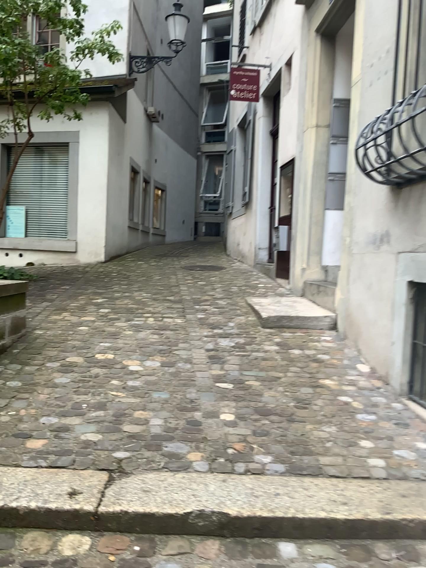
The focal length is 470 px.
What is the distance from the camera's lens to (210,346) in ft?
12.0

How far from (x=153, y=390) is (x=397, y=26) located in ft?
9.51

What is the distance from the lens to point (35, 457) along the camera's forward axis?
84.1 inches

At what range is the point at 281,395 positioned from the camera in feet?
9.55

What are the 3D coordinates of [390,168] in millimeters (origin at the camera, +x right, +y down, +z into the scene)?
(1085, -664, 2879)

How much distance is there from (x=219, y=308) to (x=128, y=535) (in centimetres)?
306

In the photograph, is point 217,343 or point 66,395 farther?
point 217,343

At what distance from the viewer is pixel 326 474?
2.12 metres

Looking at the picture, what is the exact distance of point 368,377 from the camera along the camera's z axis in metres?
3.27

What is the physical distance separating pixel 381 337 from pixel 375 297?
29 centimetres

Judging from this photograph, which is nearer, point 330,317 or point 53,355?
point 53,355

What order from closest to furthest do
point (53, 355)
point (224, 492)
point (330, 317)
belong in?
point (224, 492)
point (53, 355)
point (330, 317)

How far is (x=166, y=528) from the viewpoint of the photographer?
5.92ft

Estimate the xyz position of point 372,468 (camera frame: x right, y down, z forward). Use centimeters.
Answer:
(74, 88, 219)

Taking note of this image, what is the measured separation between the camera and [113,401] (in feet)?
8.78

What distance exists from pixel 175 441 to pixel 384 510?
0.97 m

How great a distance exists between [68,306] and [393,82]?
10.8ft

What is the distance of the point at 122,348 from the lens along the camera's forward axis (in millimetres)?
3479

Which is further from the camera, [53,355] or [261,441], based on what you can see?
[53,355]

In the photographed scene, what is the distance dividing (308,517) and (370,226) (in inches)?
86.8

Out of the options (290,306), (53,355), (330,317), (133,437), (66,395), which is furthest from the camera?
(290,306)

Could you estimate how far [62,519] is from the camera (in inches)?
70.6

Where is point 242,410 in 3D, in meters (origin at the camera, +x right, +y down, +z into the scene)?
(0.17, 0.75, 2.68)
